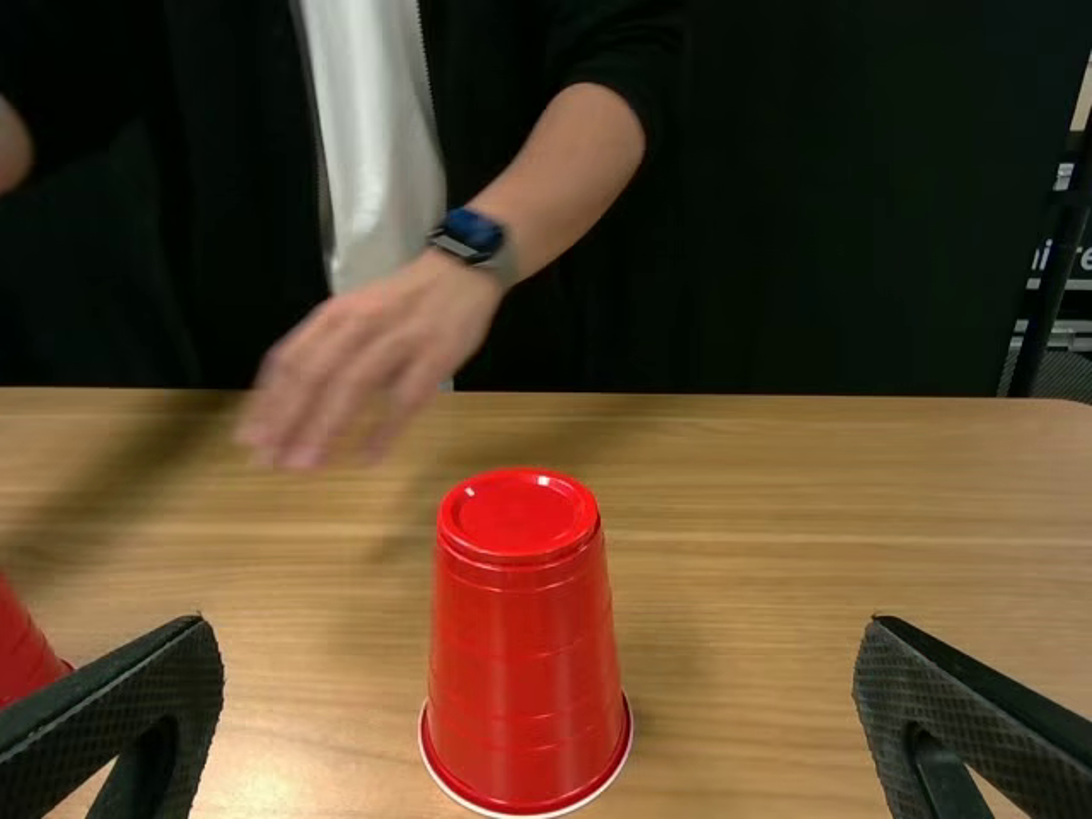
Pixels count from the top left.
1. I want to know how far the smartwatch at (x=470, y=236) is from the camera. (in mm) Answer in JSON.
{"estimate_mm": 413}
